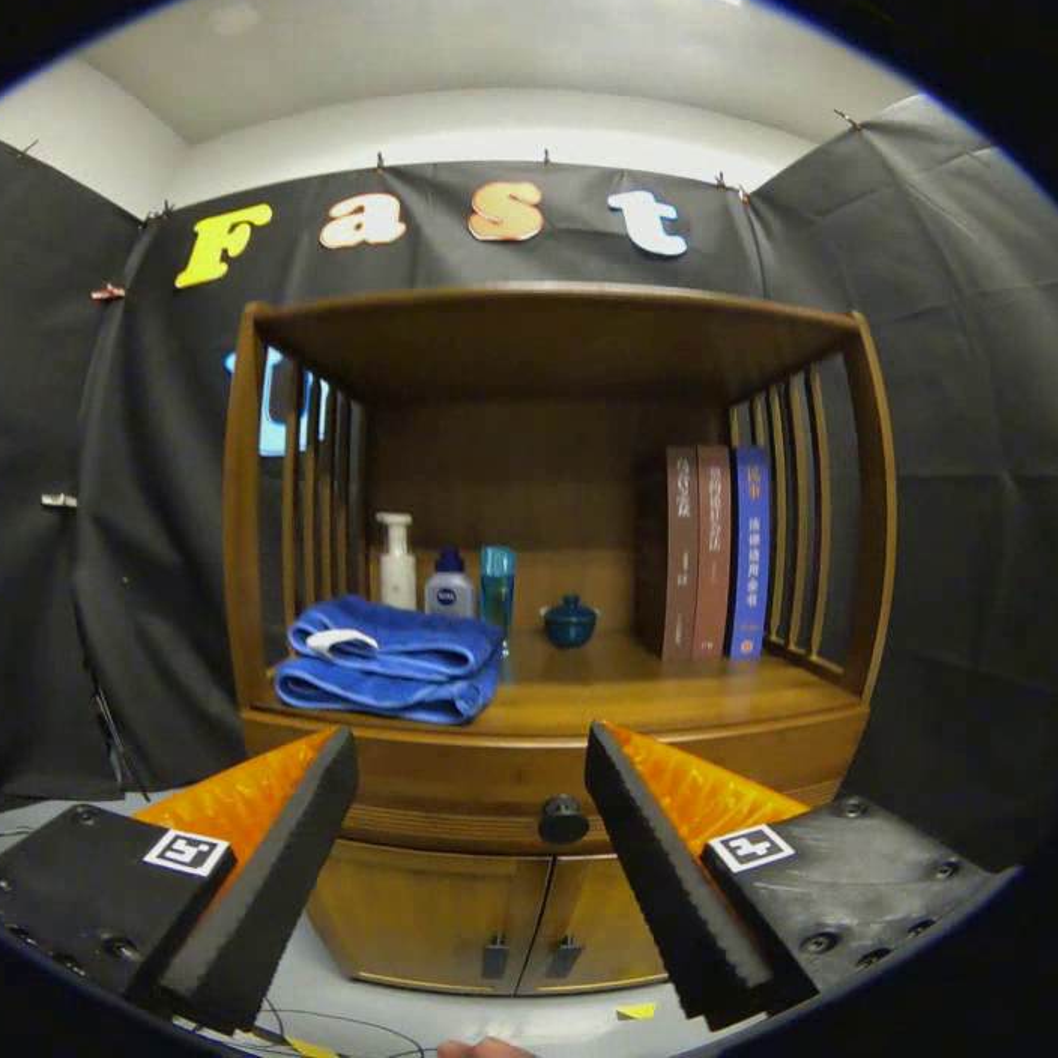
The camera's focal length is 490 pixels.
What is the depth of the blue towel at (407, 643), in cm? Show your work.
Real span: about 16.9 cm
Opposite edges: (295, 622), (492, 660)
Span in the image = sqrt((492 - 295)^2 + (660 - 622)^2) = 201 px
Depth = focal length * real span / span in the image = 490 * 16.9 / 201 = 41.2 cm
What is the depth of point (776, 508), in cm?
49.5
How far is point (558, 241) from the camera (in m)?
1.035
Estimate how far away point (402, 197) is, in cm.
105.3
